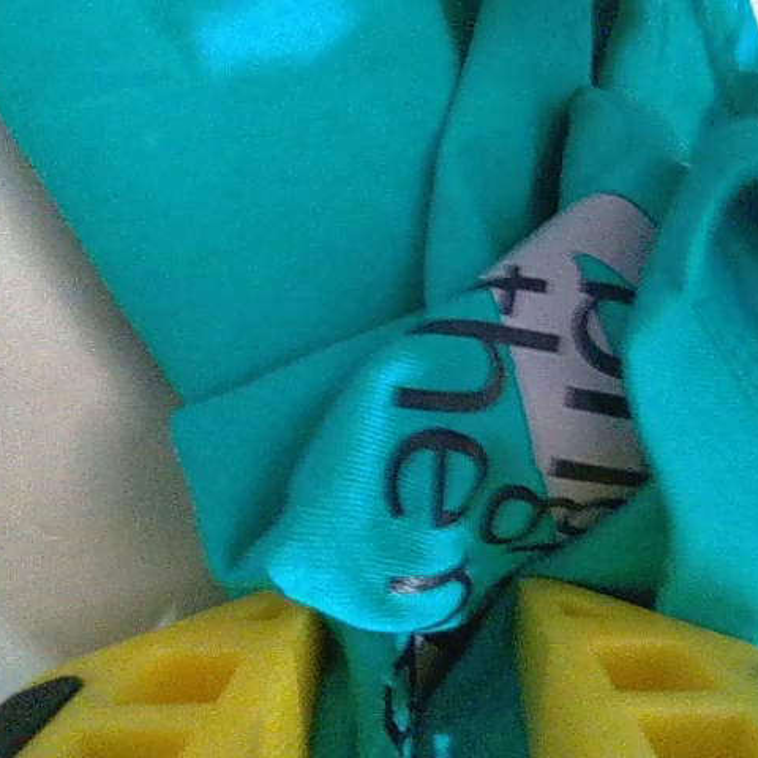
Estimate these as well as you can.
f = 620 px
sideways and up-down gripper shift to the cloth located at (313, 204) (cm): 2 left / 5 up
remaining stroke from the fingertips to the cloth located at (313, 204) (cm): 3
